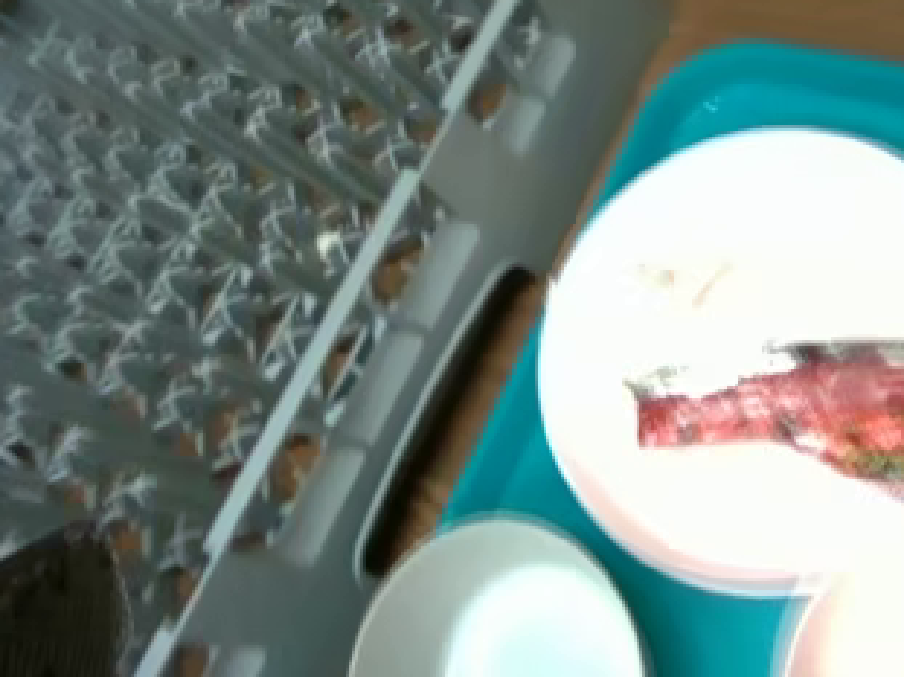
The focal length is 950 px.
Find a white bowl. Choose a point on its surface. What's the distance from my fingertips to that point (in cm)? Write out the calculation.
Where the fingertips would meet: pixel (565, 577), depth ≈ 9.5 cm
White bowl: pixel (495, 661), depth ≈ 37.9 cm
Ahead = object depth - fingertip depth = 37.9 - 9.5 = 28.4 cm
Right of the fingertips ≈ -2.9 cm
Down from the fingertips ≈ 13.8 cm
Total distance = sqrt(ahead^2 + right^2 + down^2) = sqrt(28.4^2 + (-2.9)^2 + 13.8^2) = 31.7 cm
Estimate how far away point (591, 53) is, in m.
0.43
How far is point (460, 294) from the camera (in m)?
0.41
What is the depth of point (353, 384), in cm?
38.2
